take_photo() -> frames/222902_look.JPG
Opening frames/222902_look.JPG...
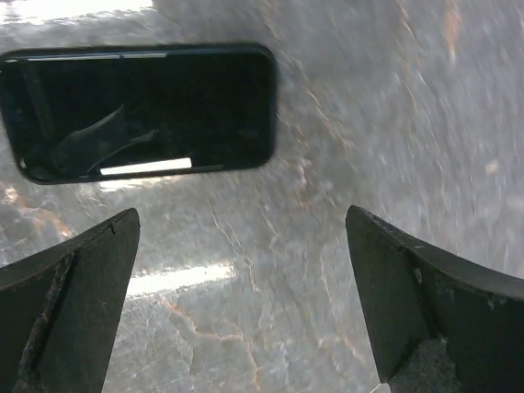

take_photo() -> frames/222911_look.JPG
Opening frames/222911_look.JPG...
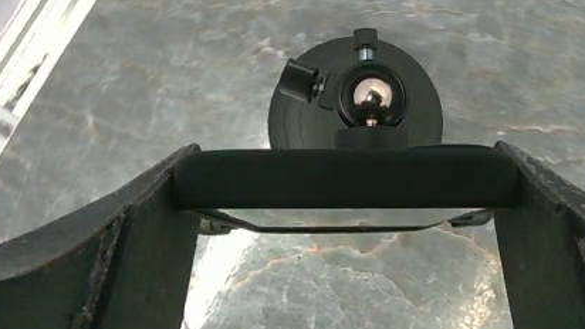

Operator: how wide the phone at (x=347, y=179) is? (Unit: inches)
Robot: 0.5
